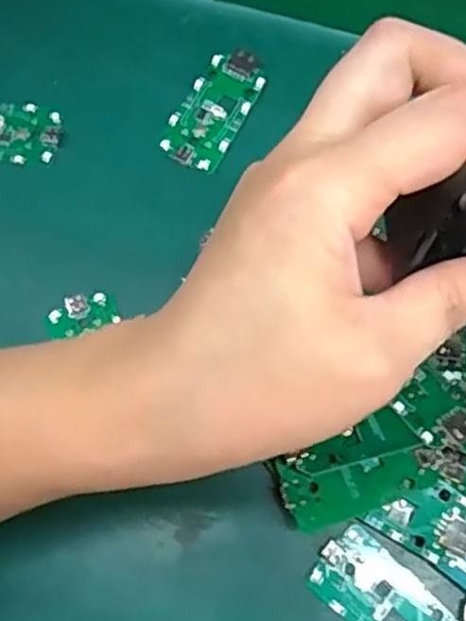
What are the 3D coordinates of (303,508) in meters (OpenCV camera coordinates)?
(0.027, 0.077, 0.283)

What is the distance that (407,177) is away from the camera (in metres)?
0.16

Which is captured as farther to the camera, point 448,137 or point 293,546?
point 293,546

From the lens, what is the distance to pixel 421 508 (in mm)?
289

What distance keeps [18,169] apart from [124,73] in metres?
0.07

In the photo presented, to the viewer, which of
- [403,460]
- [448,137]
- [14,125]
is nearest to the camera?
[448,137]

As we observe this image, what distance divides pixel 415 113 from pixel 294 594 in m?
0.20

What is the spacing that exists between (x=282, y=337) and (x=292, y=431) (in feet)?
0.08

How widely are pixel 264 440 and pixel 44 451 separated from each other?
6.0cm

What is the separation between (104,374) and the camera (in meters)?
0.18

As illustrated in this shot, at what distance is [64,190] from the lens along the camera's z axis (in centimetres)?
34.2

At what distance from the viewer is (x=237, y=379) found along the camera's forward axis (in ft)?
0.53

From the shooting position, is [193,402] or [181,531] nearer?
[193,402]

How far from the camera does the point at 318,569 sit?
28.9 cm

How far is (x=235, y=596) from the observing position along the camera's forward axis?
289 mm

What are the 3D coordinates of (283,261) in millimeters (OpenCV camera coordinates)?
(11, -11, 158)

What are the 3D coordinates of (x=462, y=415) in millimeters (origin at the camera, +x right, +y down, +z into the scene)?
(90, 41, 285)

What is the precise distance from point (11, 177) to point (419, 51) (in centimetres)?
22.4

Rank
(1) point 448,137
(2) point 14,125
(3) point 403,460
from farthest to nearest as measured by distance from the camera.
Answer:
1. (2) point 14,125
2. (3) point 403,460
3. (1) point 448,137

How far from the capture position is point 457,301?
7.24 inches

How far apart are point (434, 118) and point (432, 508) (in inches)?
7.16

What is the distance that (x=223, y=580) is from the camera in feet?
0.95

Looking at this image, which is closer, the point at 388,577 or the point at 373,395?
the point at 373,395
